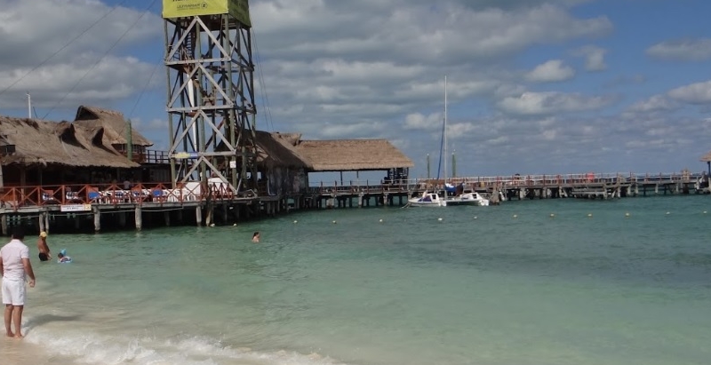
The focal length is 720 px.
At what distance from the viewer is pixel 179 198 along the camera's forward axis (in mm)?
34307

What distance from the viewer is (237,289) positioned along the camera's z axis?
15383 millimetres

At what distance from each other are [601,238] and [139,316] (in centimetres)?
2073

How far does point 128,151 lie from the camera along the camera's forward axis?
128ft

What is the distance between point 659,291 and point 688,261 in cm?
621

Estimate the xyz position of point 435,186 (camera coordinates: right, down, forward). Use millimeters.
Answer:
(6923, 313, 62756)

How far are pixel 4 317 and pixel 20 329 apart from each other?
42 centimetres

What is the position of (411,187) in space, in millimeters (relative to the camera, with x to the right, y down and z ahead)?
(4867, 464, 62181)

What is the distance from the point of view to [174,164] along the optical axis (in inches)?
1505

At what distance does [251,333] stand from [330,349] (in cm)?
161

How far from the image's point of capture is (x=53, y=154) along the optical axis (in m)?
32.1

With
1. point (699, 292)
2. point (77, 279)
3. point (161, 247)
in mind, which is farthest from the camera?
point (161, 247)

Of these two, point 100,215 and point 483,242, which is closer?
point 483,242

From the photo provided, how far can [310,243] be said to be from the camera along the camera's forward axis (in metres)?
26.6

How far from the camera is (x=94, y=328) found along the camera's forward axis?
36.2 feet

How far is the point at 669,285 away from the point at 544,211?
112 ft

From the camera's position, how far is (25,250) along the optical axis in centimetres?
999

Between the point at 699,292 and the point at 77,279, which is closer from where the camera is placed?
the point at 699,292

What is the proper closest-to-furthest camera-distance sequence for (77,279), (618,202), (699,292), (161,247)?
(699,292) < (77,279) < (161,247) < (618,202)

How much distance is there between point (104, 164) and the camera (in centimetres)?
3546

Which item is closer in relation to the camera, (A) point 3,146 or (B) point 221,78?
(A) point 3,146

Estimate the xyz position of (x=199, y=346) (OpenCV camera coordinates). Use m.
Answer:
(-2.14, 2.25, 9.70)

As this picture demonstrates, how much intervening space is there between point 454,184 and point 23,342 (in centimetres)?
5474
